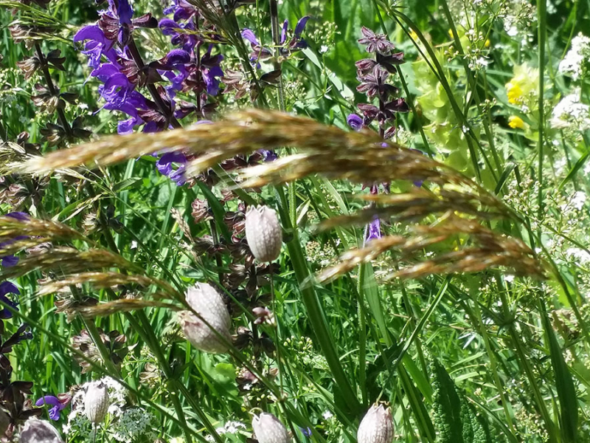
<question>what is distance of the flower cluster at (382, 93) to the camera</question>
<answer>It's roughly 33.0 cm from the lens.</answer>
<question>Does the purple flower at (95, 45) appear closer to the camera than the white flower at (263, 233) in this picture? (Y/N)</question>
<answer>N</answer>
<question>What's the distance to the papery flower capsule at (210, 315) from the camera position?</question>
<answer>Estimated at 27.2 cm.</answer>
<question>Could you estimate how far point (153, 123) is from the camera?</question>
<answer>31.9 cm.</answer>
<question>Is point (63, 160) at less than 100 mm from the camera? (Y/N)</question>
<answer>N</answer>
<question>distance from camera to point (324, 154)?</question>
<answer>Somewhere near 20.2 cm.</answer>
